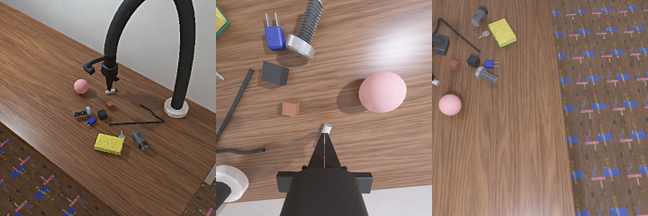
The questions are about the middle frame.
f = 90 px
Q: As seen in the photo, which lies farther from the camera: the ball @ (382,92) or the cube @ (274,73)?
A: the cube
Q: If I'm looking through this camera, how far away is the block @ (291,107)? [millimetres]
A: 151 mm
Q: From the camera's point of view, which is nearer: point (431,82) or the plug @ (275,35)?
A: the plug @ (275,35)
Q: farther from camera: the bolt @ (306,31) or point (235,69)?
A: point (235,69)
